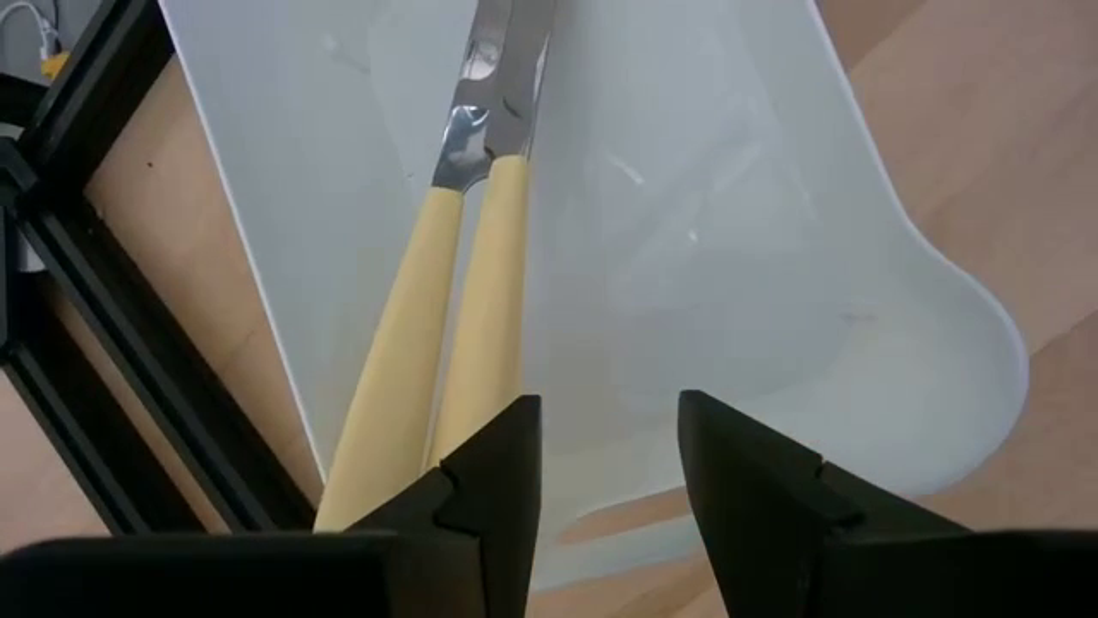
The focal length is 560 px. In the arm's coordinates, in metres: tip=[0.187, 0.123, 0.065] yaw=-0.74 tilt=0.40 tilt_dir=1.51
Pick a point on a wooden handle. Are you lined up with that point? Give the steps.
Wooden handle: pixel (383, 438)
Where the gripper would land: (645, 362)
Error right in the picture ≈ -0.046 m
Error up in the picture ≈ -0.007 m
Picture right, in the arm's axes = (cos(yaw), sin(yaw)) = (cos(-0.74), sin(-0.74)) = (0.738, -0.674)
Picture up, in the arm's axes = (-sin(yaw), cos(yaw)) = (0.674, 0.738)
Move = error right × picture right + error up × picture up = -0.046 × (0.738, -0.674) + (-0.007) × (0.674, 0.738) = (-0.039, 0.026) m
Target = tip + move = (0.187, 0.123) + (-0.039, 0.026) = (0.148, 0.149) m
Distance to move = √((-0.039)² + 0.026²) = 0.047 m
Lined up (within 0.02 m)? 0.047 ≥ 0.02, so no
